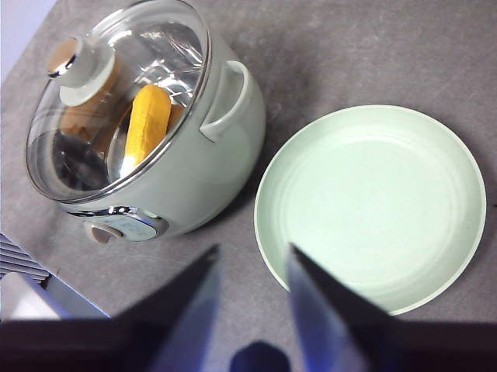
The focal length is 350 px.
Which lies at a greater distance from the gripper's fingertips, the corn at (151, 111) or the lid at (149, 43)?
the lid
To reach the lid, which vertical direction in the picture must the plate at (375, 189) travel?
up
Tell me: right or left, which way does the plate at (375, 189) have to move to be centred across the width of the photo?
left
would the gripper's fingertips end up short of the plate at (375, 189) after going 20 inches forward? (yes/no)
no
